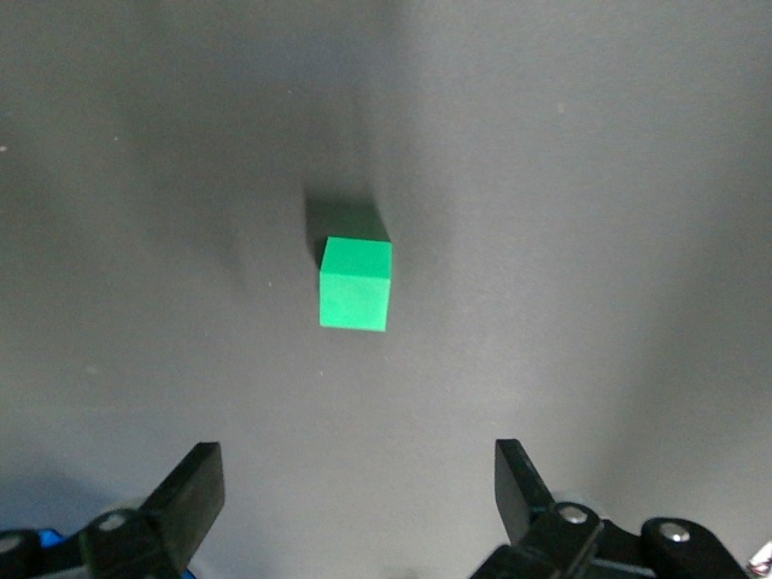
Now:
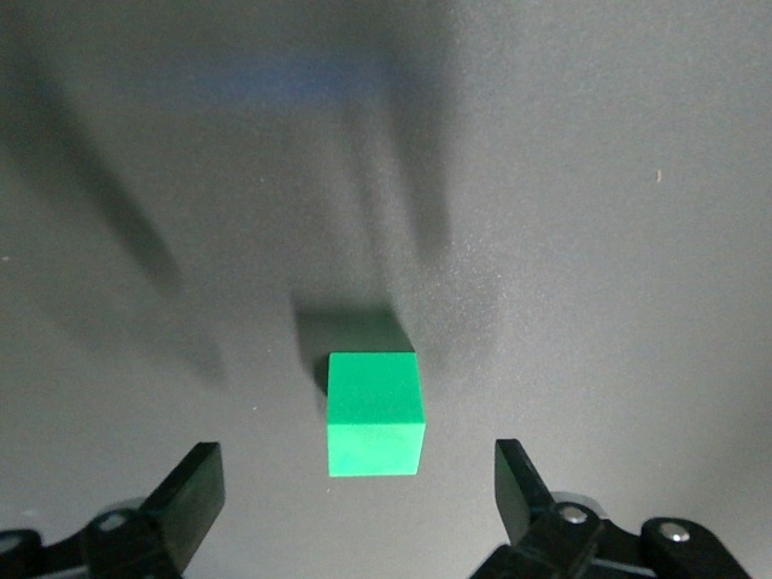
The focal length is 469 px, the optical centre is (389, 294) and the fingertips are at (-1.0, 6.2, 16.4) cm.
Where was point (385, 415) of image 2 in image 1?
[362, 270]
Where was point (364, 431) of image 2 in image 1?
[346, 282]
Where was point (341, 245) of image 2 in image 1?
[339, 149]
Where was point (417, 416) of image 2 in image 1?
[385, 274]
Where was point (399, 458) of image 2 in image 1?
[372, 312]
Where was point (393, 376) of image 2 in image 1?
[372, 252]
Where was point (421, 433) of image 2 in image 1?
[387, 289]
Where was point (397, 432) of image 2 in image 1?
[370, 286]
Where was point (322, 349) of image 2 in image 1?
[322, 232]
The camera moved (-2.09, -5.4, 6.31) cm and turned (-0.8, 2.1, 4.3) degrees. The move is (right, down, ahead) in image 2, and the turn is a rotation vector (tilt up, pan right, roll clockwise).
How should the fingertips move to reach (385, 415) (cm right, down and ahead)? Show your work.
Match in image 1: (362, 270)
Lens distortion: small
Corrected for the turn = (362, 270) rotated by (0.8, -2.1, -4.3) degrees = (343, 266)
Disparity in y = 266 - 415 = -149 px
Pixels from centre = 266 - 294 = -28 px
Depth = (focal length × move down - pixels from centre × move ahead) / disparity = (469 × (-5.4) - (-28) × 6.31) / (-149) = (-2532.6 - (-176.68)) / (-149) = -2355.92 / (-149) = 15.8 cm
Right of the camera = (x - centre x) × depth / focal length = (385 - 389) × 15.8 / 469 = -0.1 cm
Down from the camera = (y - centre y) × depth / focal length = (415 - 294) × 15.8 / 469 = 4.1 cm
Offset = (right, down, depth) - fingertips = (-0.1, 4.1, 15.8) - (-1.0, 6.2, 16.4) = (0.9, -2.1, -0.6) cm
Between the fingers? no
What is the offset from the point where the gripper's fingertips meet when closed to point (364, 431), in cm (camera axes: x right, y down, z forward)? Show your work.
Match in image 1: (346, 282)
Lens distortion: small
Corrected for the turn = (346, 282) rotated by (0.8, -2.1, -4.3) degrees = (328, 279)
Disparity in y = 279 - 431 = -152 px
Pixels from centre = 279 - 294 = -15 px
Depth = (focal length × move down - pixels from centre × move ahead) / disparity = (469 × (-5.4) - (-15) × 6.31) / (-152) = (-2532.6 - (-94.65)) / (-152) = -2437.95 / (-152) = 16.0 cm
Right of the camera = (x - centre x) × depth / focal length = (364 - 389) × 16.0 / 469 = -0.9 cm
Down from the camera = (y - centre y) × depth / focal length = (431 - 294) × 16.0 / 469 = 4.7 cm
Offset = (right, down, depth) - fingertips = (-0.9, 4.7, 16.0) - (-1.0, 6.2, 16.4) = (0.1, -1.5, -0.4) cm
Between the fingers? maybe
